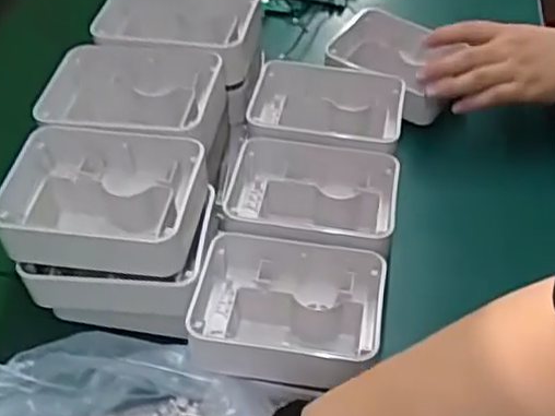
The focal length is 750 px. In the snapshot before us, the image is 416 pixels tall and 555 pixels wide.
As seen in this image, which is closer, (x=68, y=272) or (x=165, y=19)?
(x=68, y=272)

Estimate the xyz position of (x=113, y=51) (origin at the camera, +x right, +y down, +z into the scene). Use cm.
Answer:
(-13.0, -12.3, 60.7)

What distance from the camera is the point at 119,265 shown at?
1.634ft

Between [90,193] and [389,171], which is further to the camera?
[389,171]

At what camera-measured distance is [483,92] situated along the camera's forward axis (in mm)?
684

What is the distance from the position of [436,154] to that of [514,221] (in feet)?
0.350

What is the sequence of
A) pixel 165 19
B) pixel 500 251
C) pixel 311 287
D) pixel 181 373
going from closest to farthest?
pixel 181 373
pixel 311 287
pixel 165 19
pixel 500 251

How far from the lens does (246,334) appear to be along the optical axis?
0.538 metres

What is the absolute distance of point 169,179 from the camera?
0.546 meters

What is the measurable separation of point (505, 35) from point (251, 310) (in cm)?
35.6

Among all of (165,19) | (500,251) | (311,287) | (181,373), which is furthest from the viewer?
(500,251)

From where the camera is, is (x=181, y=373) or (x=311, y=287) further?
(x=311, y=287)

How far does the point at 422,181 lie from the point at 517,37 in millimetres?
159

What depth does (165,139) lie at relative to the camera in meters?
0.536

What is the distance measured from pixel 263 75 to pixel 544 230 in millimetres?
325

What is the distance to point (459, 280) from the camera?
2.515ft

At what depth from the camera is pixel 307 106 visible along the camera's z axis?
0.617 meters

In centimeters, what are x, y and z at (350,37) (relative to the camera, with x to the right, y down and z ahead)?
(7.4, -17.3, 76.8)

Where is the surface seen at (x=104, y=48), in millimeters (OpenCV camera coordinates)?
(-137, -126, 607)

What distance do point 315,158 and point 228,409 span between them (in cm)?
22.0

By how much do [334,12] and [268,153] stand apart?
0.308 meters

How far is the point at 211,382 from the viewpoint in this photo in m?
0.495

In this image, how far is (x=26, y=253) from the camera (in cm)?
50.2
